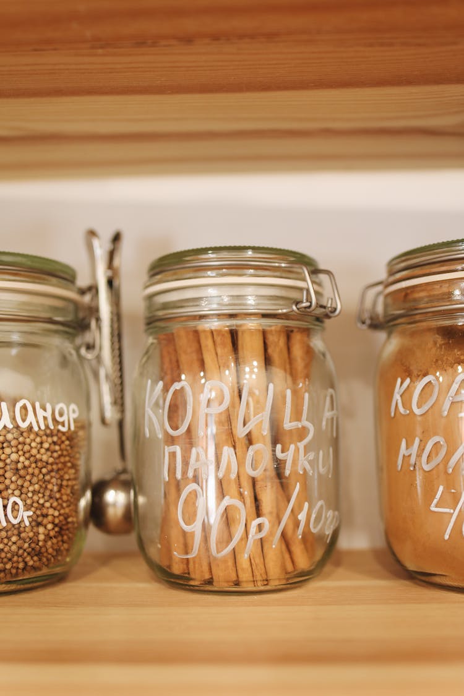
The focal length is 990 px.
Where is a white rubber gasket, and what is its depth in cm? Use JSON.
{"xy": [223, 281], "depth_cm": 47.9}
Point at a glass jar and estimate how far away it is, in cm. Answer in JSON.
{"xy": [236, 419], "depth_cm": 46.7}
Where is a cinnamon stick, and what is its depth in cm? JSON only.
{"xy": [211, 482], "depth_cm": 46.6}
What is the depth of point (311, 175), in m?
0.585
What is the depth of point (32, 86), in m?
0.480
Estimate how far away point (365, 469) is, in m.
0.574
